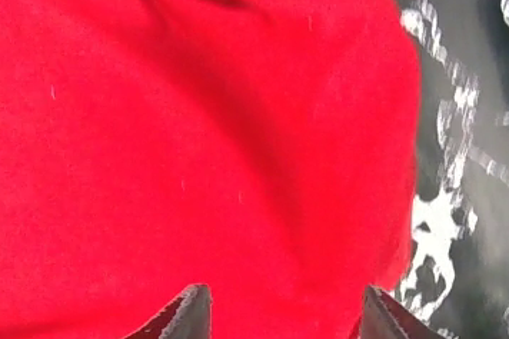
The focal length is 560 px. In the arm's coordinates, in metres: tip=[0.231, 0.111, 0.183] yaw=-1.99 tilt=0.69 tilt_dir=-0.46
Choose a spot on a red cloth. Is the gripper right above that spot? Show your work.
Red cloth: pixel (115, 92)
Going straight down, the gripper lands at: (277, 216)
Offset right in the picture ≈ -0.086 m
Offset up in the picture ≈ 0.062 m
Picture right, in the arm's axes = (cos(yaw), sin(yaw)) = (cos(-1.99), sin(-1.99)) = (-0.407, -0.913)
Picture up, in the arm's axes = (-sin(yaw), cos(yaw)) = (0.913, -0.407)
Move = offset right × picture right + offset up × picture up = -0.086 × (-0.407, -0.913) + 0.062 × (0.913, -0.407) = (0.092, 0.053) m
Target = tip + move = (0.231, 0.111) + (0.092, 0.053) = (0.323, 0.164) m
Length of the move = √(0.092² + 0.053²) = 0.106 m
Lined up (within 0.02 m)? 0.106 ≥ 0.02, so no
